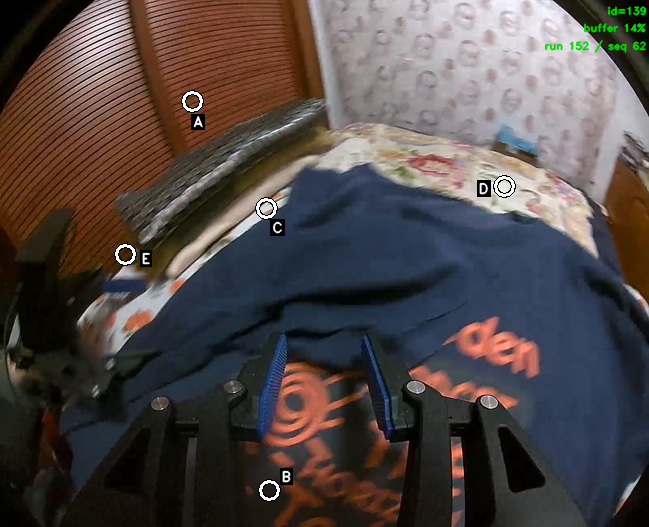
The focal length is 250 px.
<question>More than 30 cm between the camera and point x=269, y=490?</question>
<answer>No.</answer>
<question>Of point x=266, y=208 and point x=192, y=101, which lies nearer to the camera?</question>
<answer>Point x=266, y=208, by the look of it.</answer>
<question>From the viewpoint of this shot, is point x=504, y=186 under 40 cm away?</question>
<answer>No.</answer>
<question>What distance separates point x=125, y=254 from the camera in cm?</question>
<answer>About 62.7 cm from the camera.</answer>
